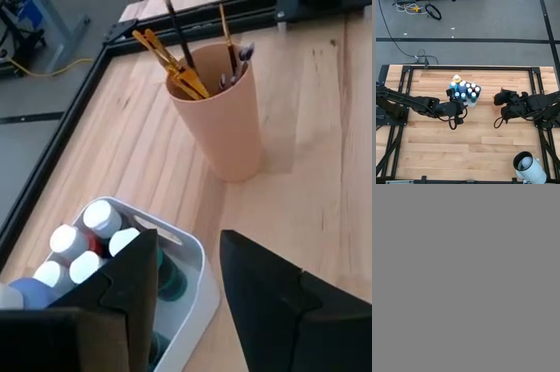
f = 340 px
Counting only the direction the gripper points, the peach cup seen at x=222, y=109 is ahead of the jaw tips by eight inches.
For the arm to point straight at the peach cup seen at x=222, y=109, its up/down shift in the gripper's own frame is one inch up.
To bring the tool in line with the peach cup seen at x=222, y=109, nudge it right.
